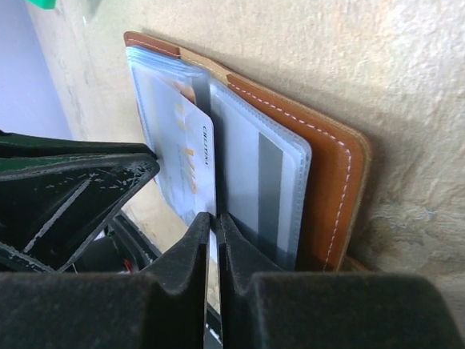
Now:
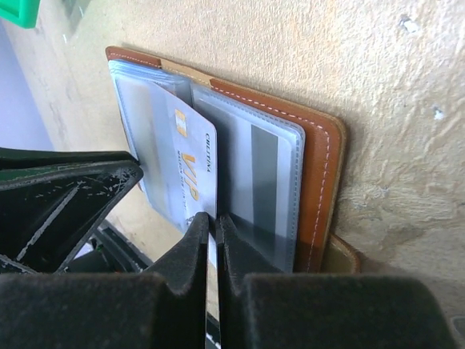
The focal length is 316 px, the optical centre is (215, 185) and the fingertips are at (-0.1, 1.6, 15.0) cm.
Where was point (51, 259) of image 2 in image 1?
[60, 252]
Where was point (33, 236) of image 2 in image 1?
[41, 228]
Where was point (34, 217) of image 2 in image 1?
[43, 208]
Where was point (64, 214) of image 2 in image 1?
[75, 206]
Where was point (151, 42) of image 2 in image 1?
[173, 28]
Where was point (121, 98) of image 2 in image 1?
[137, 88]
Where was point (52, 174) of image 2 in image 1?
[63, 165]
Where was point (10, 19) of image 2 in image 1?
out of view
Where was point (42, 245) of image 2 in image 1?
[50, 237]
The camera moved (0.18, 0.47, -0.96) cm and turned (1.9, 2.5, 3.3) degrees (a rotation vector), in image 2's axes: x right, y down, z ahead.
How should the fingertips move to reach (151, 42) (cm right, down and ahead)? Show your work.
Match in image 1: (173, 28)
Lens distortion: small
With the camera's turn undone = (173, 28) rotated by (-1.9, -2.5, -3.3) degrees = (151, 43)
Shift in y = 43 - 42 = 1 px, too small to triangulate
Depth by eye ~ 15.6 cm
Right of the camera = (x - centre x) * depth / focal length = (151 - 215) * 15.6 / 316 = -3.2 cm
Down from the camera = (y - centre y) * depth / focal length = (42 - 185) * 15.6 / 316 = -7.1 cm
From the fingertips = (right, down, depth) - fingertips = (-3.2, -7.1, 15.6) - (-0.1, 1.6, 15.0) = (-3.1, -8.7, 0.6) cm
Is that point where the fingertips would close? no
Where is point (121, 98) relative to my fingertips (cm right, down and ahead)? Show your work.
Match in image 1: (137, 88)
Lens distortion: small
With the camera's turn undone = (137, 88) rotated by (-1.9, -2.5, -3.3) degrees = (118, 103)
Shift in y = 103 - 98 = 5 px, too small to triangulate
Depth by eye ~ 18.0 cm
Right of the camera = (x - centre x) * depth / focal length = (121 - 215) * 18.0 / 316 = -5.4 cm
Down from the camera = (y - centre y) * depth / focal length = (98 - 185) * 18.0 / 316 = -5.0 cm
From the fingertips = (right, down, depth) - fingertips = (-5.4, -5.0, 18.0) - (-0.1, 1.6, 15.0) = (-5.3, -6.6, 3.0) cm
Is that point where the fingertips would close? no
